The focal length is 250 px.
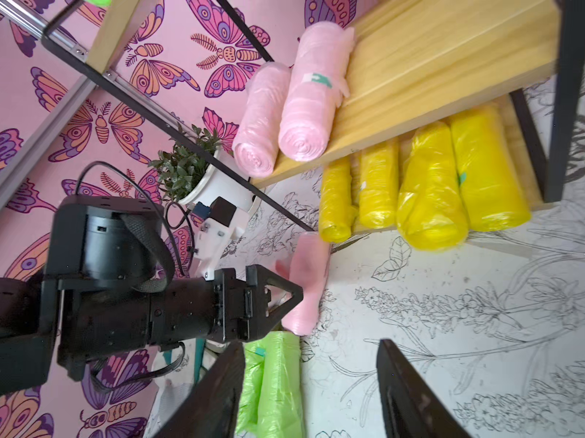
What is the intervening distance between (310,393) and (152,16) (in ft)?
2.392

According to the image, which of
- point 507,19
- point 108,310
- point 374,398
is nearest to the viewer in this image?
point 507,19

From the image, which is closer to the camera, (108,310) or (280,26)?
(108,310)

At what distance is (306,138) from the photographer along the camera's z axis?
0.715 ft

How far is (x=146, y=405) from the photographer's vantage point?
0.624 m

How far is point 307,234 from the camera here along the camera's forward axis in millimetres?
393

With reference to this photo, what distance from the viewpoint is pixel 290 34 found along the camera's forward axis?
515mm

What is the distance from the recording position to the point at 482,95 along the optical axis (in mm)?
155

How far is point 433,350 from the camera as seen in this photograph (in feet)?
0.845

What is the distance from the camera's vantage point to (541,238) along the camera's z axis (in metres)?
0.232

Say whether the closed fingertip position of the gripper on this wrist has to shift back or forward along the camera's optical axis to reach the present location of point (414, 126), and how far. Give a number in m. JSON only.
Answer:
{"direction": "forward", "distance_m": 0.090}

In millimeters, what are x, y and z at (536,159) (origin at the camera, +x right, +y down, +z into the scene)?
(266, -61, 248)

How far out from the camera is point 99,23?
1.868 feet

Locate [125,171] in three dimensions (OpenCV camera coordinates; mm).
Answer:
(-434, -116, 676)

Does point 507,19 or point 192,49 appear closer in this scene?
point 507,19

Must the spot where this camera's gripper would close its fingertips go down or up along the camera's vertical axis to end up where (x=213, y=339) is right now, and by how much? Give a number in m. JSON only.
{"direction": "down", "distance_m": 0.064}

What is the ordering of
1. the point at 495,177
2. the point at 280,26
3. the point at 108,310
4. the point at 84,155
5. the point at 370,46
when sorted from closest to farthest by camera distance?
1. the point at 108,310
2. the point at 495,177
3. the point at 370,46
4. the point at 280,26
5. the point at 84,155

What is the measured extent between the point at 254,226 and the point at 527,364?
0.495m

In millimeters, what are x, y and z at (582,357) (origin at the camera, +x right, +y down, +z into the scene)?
(238, 106, 187)

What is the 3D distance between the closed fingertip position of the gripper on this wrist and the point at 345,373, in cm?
26.1

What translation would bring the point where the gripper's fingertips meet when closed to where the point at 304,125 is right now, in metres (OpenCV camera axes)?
(0.003, -0.122, 0.109)

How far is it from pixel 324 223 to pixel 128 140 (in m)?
0.629

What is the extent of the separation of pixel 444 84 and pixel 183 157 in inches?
18.78

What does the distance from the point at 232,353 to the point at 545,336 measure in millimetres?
279

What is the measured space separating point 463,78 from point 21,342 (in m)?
0.331

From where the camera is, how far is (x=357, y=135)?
21.5cm
